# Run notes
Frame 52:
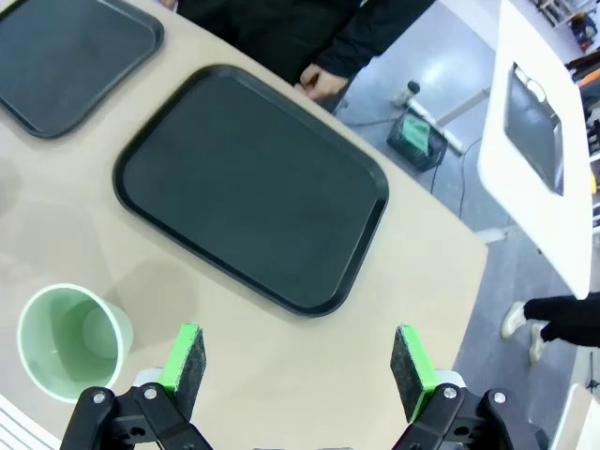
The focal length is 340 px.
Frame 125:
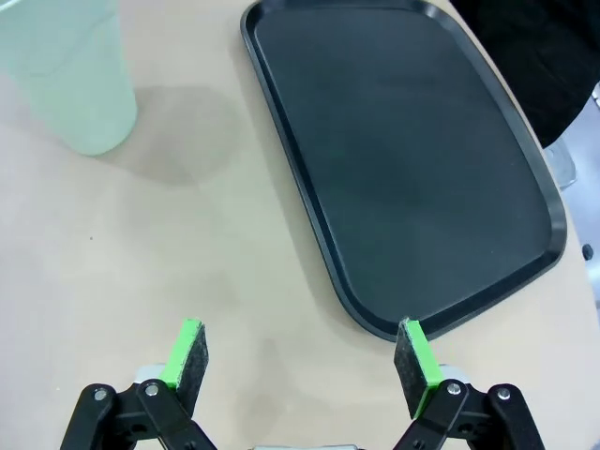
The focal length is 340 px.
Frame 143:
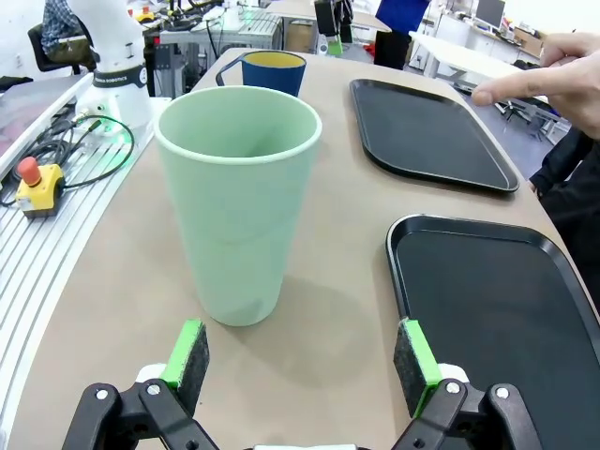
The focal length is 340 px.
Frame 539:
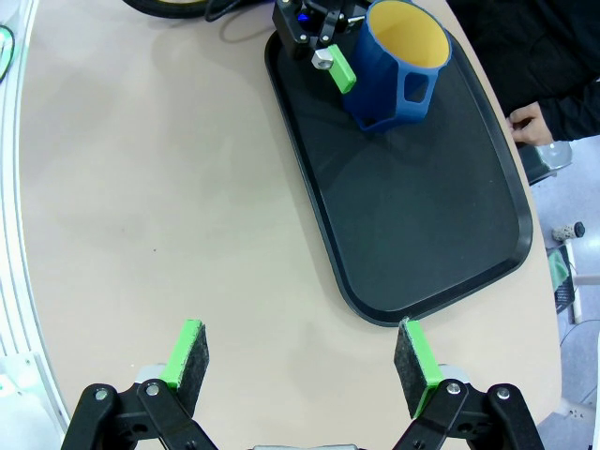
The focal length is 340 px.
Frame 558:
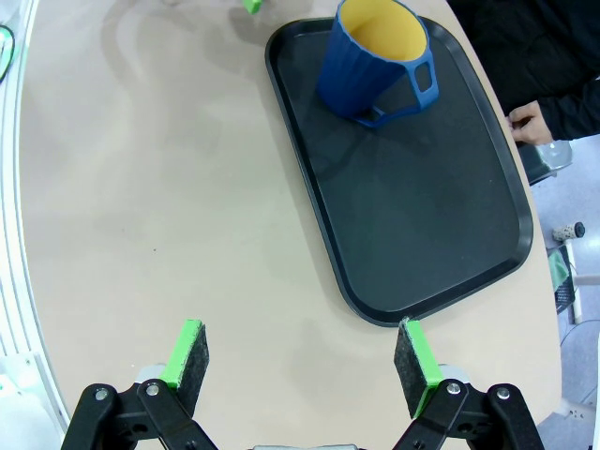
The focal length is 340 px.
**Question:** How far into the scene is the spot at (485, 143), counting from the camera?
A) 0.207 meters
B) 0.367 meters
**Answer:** B

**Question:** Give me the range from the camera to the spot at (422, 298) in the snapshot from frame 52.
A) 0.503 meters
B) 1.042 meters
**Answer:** A

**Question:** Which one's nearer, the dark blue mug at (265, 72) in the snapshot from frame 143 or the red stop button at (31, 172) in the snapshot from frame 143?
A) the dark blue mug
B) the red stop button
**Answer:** A

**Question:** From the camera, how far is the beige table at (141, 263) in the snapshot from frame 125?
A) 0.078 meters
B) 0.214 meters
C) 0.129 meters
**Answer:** B

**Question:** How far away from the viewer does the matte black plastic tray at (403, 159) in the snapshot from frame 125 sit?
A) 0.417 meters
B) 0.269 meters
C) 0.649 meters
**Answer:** B

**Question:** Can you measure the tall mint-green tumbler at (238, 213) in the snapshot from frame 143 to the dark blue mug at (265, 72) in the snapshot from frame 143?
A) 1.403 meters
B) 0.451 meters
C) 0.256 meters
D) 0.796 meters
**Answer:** C

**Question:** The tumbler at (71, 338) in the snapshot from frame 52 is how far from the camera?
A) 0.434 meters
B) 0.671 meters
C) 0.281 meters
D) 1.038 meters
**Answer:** C

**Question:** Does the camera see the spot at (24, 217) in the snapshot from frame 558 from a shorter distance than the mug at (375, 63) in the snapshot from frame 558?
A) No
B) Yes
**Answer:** A

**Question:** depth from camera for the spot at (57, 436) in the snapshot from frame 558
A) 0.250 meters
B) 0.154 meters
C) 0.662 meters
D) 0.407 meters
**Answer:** A

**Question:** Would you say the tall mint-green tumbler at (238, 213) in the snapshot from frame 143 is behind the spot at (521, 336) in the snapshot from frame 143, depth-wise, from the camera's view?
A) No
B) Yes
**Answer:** A

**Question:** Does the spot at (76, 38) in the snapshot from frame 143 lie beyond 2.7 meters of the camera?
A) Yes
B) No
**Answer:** B

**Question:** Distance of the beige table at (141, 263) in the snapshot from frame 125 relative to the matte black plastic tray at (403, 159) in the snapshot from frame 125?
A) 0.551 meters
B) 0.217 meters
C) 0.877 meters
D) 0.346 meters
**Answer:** B

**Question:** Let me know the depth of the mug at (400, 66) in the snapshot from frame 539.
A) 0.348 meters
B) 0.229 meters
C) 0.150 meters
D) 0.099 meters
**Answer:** B

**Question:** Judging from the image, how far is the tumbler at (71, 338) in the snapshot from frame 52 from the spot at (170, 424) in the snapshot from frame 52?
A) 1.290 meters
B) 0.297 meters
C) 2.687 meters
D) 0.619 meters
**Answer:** B

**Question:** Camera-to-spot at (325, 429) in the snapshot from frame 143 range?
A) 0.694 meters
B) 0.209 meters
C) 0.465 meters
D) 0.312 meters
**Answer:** B

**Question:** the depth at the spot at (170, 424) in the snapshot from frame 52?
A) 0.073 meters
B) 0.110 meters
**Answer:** A

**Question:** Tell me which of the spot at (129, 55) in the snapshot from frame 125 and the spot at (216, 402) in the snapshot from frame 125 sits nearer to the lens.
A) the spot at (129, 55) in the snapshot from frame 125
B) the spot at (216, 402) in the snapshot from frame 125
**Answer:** B

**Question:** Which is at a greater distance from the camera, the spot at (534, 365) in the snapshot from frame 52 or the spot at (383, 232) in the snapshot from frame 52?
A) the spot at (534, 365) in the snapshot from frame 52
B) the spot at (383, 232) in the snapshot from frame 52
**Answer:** A

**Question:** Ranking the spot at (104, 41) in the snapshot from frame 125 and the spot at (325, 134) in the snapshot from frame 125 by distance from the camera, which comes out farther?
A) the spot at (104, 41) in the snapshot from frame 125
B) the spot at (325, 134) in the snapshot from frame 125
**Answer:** B

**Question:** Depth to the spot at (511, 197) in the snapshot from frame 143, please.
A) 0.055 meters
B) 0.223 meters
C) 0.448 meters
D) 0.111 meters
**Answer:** C

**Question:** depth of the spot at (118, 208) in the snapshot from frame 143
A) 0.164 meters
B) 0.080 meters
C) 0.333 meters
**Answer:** C

